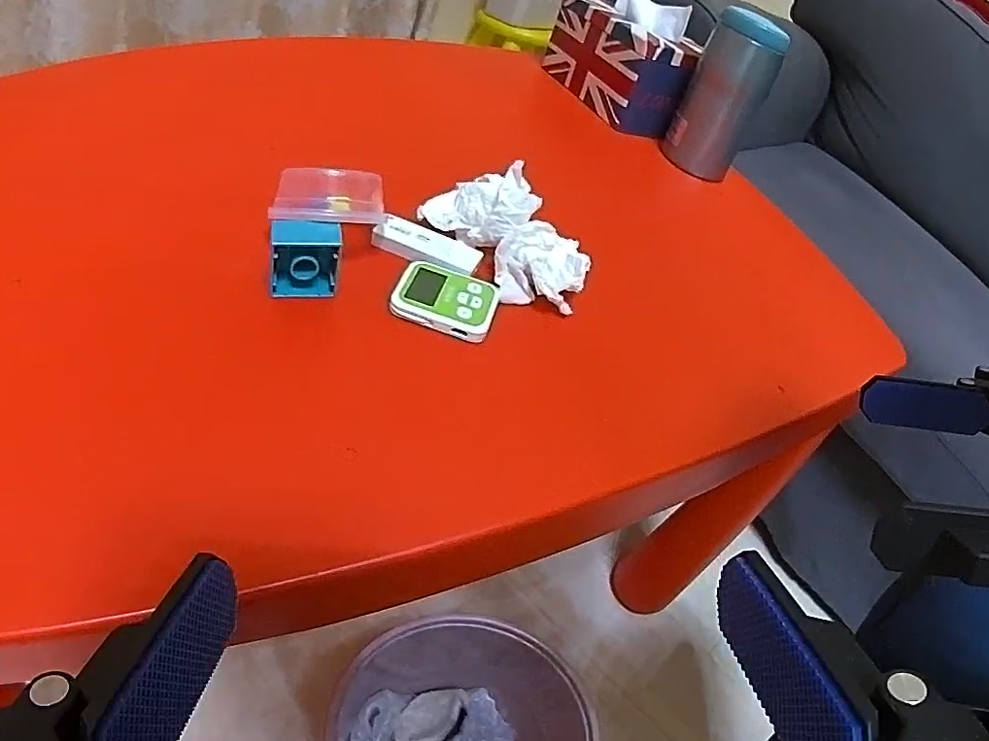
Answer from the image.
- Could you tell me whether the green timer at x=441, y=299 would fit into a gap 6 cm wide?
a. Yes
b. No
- a. Yes
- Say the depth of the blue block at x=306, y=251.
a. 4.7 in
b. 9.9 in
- b. 9.9 in
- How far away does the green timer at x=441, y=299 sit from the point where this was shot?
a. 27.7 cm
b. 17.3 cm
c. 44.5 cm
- a. 27.7 cm
